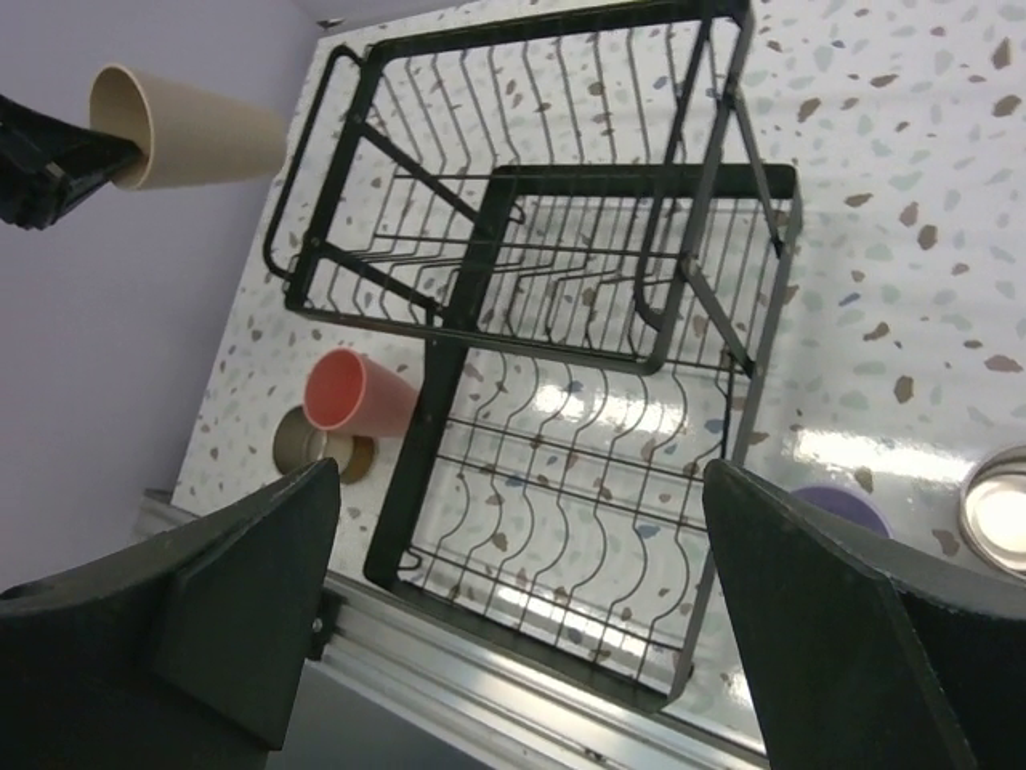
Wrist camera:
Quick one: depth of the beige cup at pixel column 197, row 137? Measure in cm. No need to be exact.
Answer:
about 47 cm
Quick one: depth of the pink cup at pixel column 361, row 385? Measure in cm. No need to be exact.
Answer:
about 62 cm
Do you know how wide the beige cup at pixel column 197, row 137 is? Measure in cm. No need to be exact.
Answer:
about 7 cm
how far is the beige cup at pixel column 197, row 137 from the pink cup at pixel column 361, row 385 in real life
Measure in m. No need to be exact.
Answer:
about 0.25 m
